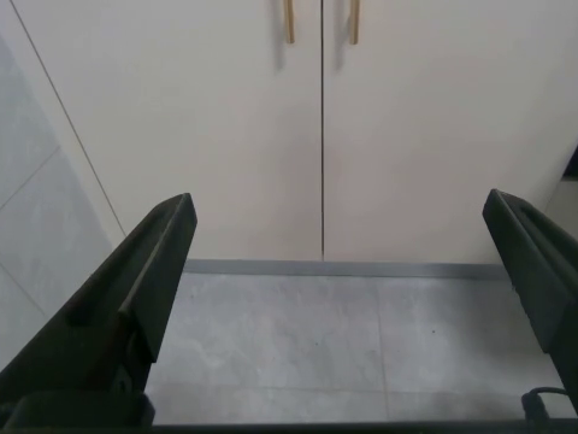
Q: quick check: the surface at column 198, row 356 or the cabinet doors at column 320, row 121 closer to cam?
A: The nearer one is the cabinet doors at column 320, row 121.
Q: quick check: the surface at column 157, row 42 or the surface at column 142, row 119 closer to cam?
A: The nearer one is the surface at column 157, row 42.
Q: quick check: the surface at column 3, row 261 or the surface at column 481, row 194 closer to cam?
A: The nearer one is the surface at column 3, row 261.
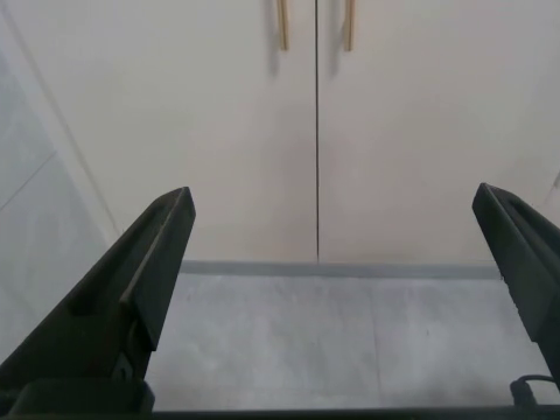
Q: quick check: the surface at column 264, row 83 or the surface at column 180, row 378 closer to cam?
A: The nearer one is the surface at column 264, row 83.
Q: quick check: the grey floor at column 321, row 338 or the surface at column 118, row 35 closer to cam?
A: The nearer one is the surface at column 118, row 35.
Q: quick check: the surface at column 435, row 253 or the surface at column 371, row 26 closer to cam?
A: The nearer one is the surface at column 371, row 26.
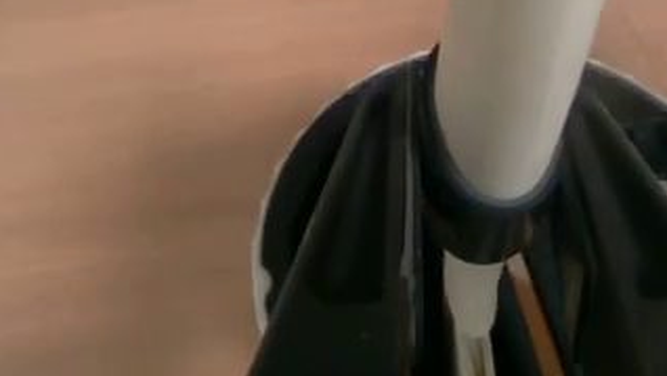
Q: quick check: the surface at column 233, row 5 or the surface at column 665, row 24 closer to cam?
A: The nearer one is the surface at column 665, row 24.
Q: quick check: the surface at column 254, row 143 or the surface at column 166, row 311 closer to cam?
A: The nearer one is the surface at column 166, row 311.
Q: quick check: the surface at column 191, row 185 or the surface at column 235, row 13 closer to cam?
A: The nearer one is the surface at column 191, row 185.
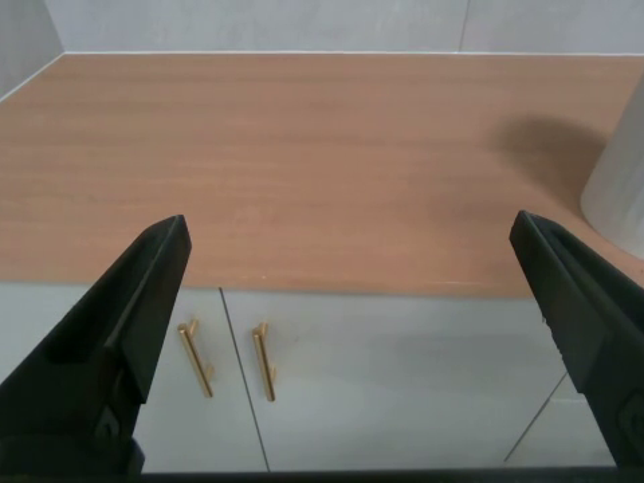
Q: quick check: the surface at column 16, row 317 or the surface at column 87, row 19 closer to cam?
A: The nearer one is the surface at column 16, row 317.
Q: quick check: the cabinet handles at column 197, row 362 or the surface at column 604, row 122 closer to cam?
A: The nearer one is the cabinet handles at column 197, row 362.
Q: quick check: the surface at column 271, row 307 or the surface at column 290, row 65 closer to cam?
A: The nearer one is the surface at column 271, row 307.
